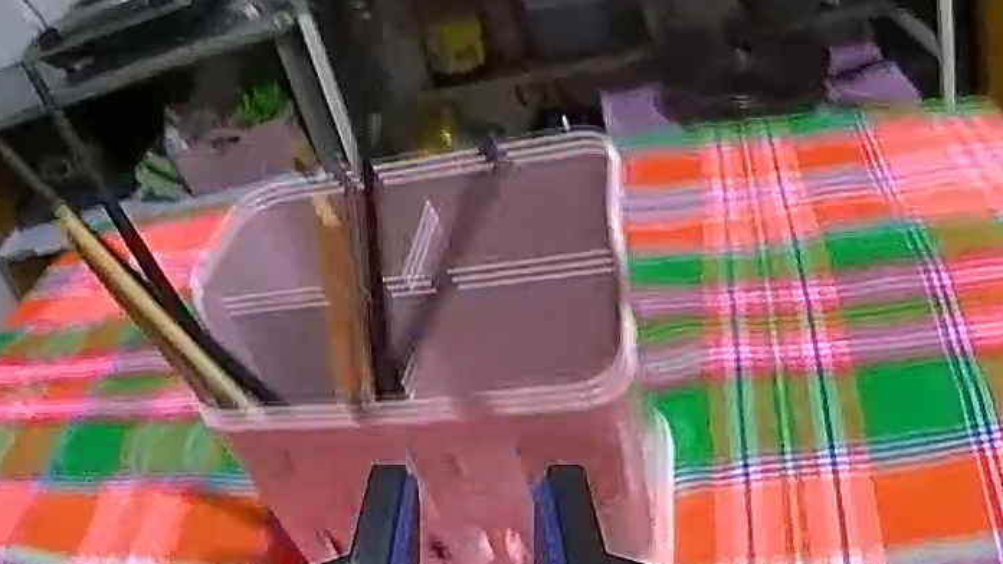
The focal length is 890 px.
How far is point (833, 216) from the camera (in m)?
0.462
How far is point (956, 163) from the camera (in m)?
0.484
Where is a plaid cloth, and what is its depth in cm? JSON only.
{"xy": [950, 466], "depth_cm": 30.4}
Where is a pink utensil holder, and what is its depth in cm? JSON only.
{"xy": [518, 291], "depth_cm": 29.3}
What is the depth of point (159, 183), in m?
1.475
